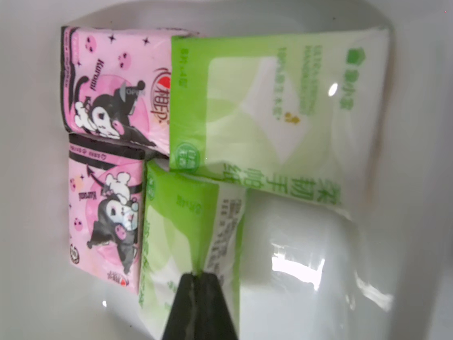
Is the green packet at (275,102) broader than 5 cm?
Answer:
Yes
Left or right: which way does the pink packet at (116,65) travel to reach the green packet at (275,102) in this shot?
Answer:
Right
